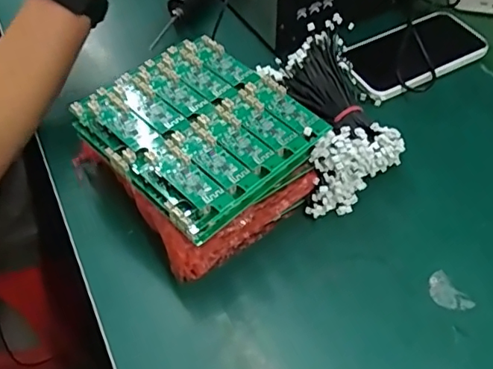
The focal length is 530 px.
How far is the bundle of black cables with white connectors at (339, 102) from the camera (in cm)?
45.9
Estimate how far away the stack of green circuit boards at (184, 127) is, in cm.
40.3
